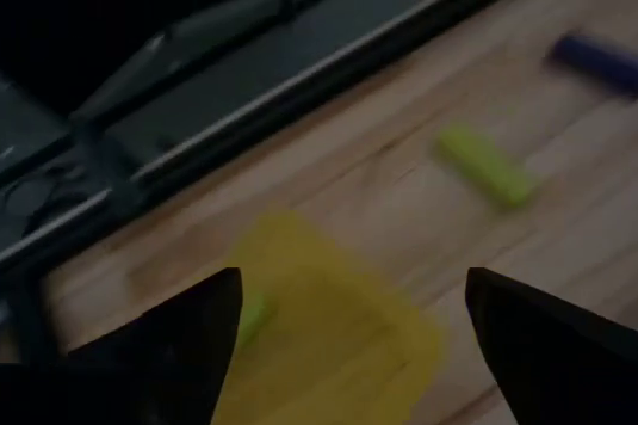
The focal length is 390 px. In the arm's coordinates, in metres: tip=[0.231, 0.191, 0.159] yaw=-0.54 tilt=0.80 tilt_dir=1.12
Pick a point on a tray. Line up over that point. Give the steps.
Tray: at (328, 346)
Spot straight below the gripper: (357, 351)
Gap right in the image: about -0.018 m
Gap up in the image: about 0.003 m
Image right, in the arm's axes = (cos(yaw), sin(yaw)) = (cos(-0.54), sin(-0.54)) = (0.858, -0.514)
Image up, in the arm's axes = (-sin(yaw), cos(yaw)) = (0.514, 0.858)
Move = gap right * image right + gap up * image up = -0.018 * (0.858, -0.514) + 0.003 * (0.514, 0.858) = (-0.014, 0.012) m
New position = tip + move = (0.231, 0.191) + (-0.014, 0.012) = (0.217, 0.203) m
Distance to move = sqrt((-0.014)^2 + 0.012^2) = 0.018 m
Already lined up (within 0.02 m)? 0.018 < 0.02, so yes
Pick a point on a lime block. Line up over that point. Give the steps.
Lime block: at (249, 321)
Spot straight below the gripper: (357, 351)
Gap right in the image: about -0.069 m
Gap up in the image: about 0.017 m
Image right, in the arm's axes = (cos(yaw), sin(yaw)) = (cos(-0.54), sin(-0.54)) = (0.858, -0.514)
Image up, in the arm's axes = (-sin(yaw), cos(yaw)) = (0.514, 0.858)
Move = gap right * image right + gap up * image up = -0.069 * (0.858, -0.514) + 0.017 * (0.514, 0.858) = (-0.050, 0.050) m
New position = tip + move = (0.231, 0.191) + (-0.050, 0.050) = (0.181, 0.241) m
Distance to move = sqrt((-0.050)^2 + 0.050^2) = 0.071 m
Already lined up (within 0.02 m)? 0.071 >= 0.02, so no
